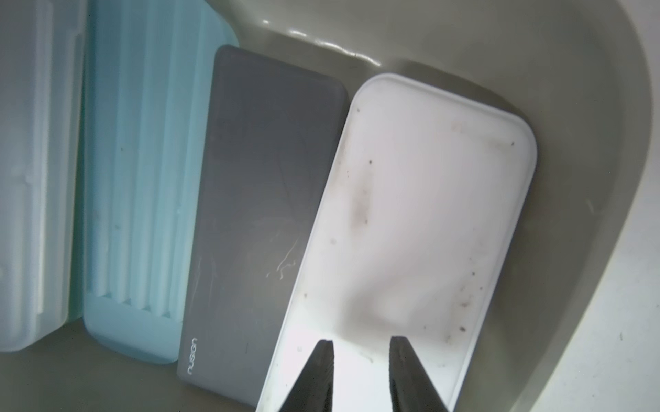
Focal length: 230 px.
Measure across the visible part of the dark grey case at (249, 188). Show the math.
True span: about 18.3 cm
Edges: (190, 382), (287, 64)
Apparent span = sqrt((287 - 190)^2 + (382 - 64)^2) = 332 px
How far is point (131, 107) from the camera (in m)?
0.130
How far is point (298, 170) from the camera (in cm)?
11.8
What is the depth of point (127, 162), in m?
0.136
